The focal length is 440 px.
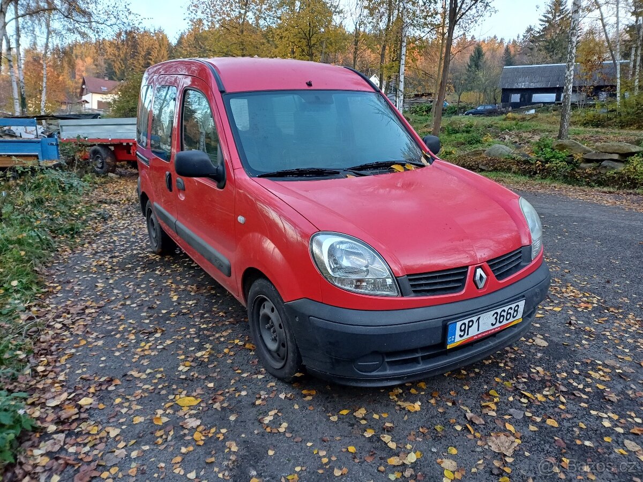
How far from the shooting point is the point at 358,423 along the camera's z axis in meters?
2.62

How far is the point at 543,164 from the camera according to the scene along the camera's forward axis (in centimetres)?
1185

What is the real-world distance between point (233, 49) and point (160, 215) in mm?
18939

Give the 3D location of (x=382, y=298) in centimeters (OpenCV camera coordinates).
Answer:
(32, 30, 233)

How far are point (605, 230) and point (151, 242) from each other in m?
6.67

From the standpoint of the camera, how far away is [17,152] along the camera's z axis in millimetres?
9875

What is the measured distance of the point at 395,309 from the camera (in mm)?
2330

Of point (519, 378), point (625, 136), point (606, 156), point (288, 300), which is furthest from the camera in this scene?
point (625, 136)

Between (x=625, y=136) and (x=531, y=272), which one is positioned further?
(x=625, y=136)

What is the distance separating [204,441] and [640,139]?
17.4m

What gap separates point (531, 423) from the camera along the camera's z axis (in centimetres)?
258

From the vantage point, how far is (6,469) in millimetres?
2293

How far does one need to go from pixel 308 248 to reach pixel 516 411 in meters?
1.62

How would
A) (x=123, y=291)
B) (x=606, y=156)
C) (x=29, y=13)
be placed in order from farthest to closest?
1. (x=29, y=13)
2. (x=606, y=156)
3. (x=123, y=291)

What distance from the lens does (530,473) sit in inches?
87.9

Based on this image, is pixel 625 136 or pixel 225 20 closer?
pixel 625 136

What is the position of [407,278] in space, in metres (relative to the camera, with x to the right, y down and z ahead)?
(0.46, 0.20, 2.37)

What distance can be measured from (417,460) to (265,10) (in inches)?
876

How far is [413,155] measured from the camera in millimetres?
3678

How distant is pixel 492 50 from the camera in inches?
2923

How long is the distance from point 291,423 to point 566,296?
10.3ft

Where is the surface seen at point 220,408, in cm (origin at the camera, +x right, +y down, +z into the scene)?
(-64, 105, 280)

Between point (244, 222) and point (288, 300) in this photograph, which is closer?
point (288, 300)
